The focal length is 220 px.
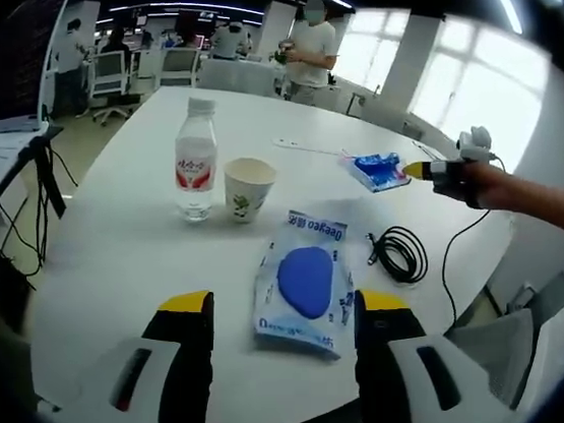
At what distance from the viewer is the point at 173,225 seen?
282 mm

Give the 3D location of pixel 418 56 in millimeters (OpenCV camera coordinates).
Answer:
(1917, -2142, 1954)

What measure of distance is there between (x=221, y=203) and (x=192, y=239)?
0.088 meters

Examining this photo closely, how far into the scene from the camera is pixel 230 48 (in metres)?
2.018

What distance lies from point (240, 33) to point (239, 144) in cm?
245.6

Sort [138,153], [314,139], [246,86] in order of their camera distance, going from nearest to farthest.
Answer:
[138,153] < [314,139] < [246,86]

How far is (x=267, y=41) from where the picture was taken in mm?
4111

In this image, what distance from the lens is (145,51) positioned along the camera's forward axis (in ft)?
9.936

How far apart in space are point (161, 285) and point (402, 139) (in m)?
1.596

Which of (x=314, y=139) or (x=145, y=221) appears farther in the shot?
(x=314, y=139)

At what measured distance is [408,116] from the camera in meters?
2.434

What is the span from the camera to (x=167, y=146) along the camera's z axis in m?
0.424

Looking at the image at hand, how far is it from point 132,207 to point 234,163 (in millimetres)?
179

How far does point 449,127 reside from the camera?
191.7 centimetres

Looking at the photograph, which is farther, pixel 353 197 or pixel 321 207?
pixel 353 197

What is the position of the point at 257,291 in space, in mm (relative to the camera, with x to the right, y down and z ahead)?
(-28, 92, 234)

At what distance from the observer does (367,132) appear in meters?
1.033

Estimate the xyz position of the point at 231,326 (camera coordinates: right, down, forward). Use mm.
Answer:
(-55, 127, 206)

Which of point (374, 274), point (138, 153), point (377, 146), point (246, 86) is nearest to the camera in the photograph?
point (374, 274)

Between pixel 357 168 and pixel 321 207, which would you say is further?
pixel 321 207

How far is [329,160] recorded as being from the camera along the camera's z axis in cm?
59.1

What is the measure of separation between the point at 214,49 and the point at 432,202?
2.771 metres

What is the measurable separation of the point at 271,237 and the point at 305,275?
81 millimetres
